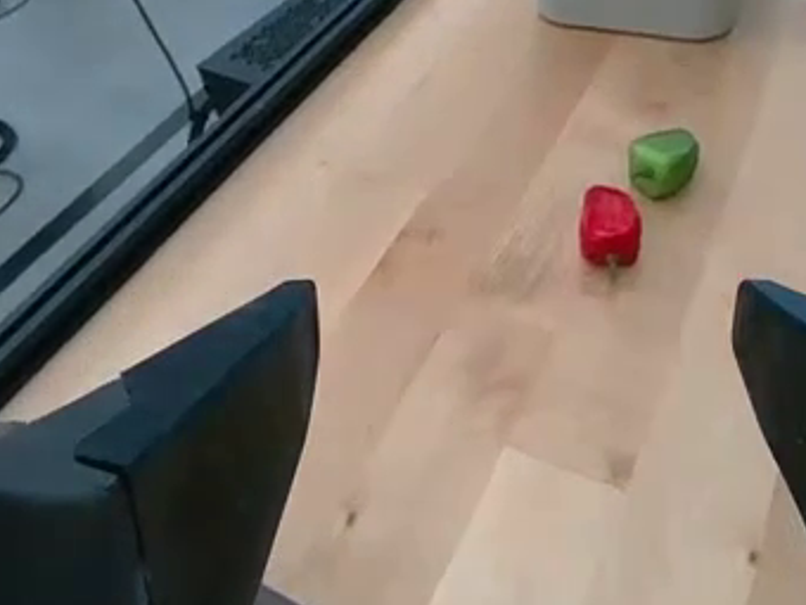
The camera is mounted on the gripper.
Query: What's the camera's distance to the green pepper located at [667, 150]? Tell me briefly.
Result: In this image, the depth of the green pepper located at [667, 150] is roughly 36.9 cm.
Query: how wide the green pepper located at [667, 150] is? Tell me briefly.
Result: The green pepper located at [667, 150] is roughly 3.4 cm across.
